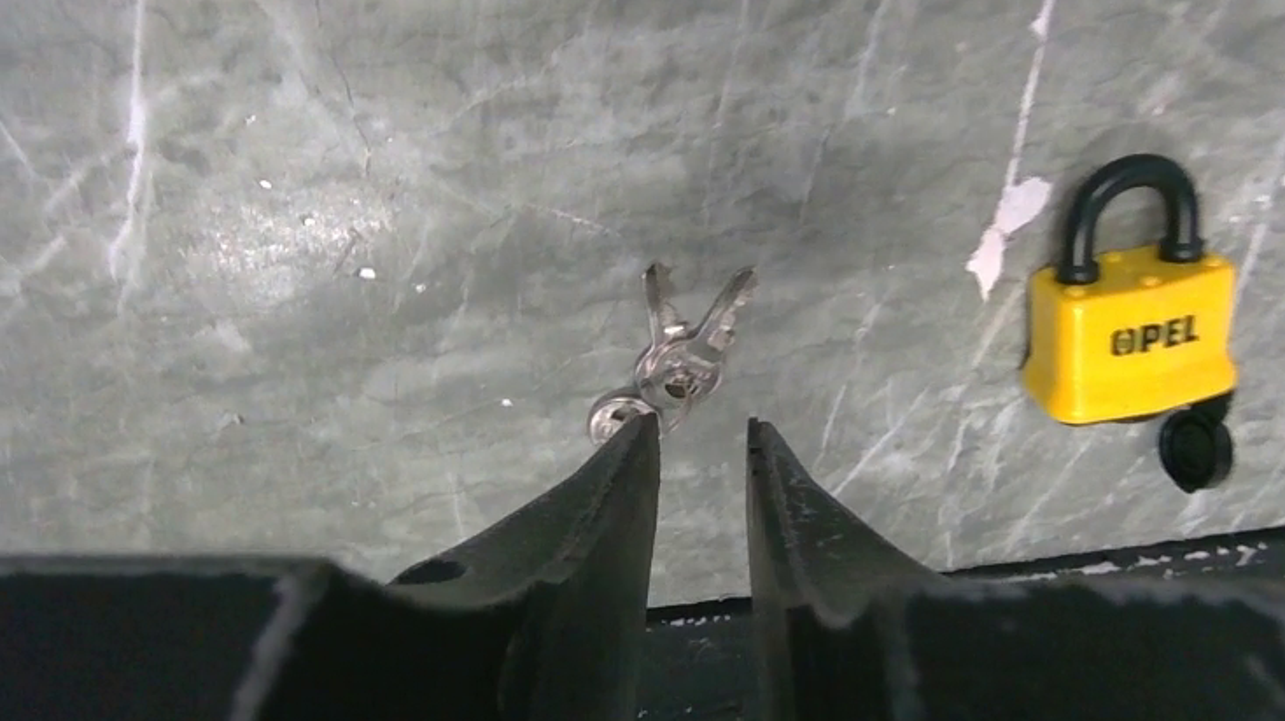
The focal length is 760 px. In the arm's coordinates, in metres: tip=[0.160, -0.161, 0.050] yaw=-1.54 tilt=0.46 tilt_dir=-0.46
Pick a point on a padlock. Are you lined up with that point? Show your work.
Padlock: at (1130, 308)
Where the gripper would land: (669, 333)
Error right in the picture ~ 0.105 m
Error up in the picture ~ 0.011 m
Picture right, in the arm's axes = (cos(yaw), sin(yaw)) = (cos(-1.54), sin(-1.54)) = (0.031, -1.000)
Picture up, in the arm's axes = (-sin(yaw), cos(yaw)) = (1.000, 0.031)
Move = error right * picture right + error up * picture up = 0.105 * (0.031, -1.000) + 0.011 * (1.000, 0.031) = (0.014, -0.105) m
New position = tip + move = (0.160, -0.161) + (0.014, -0.105) = (0.174, -0.266) m
Length of the move = sqrt(0.014**2 + (-0.105)**2) = 0.106 m
Lined up (within 0.02 m)? 0.106 >= 0.02, so no
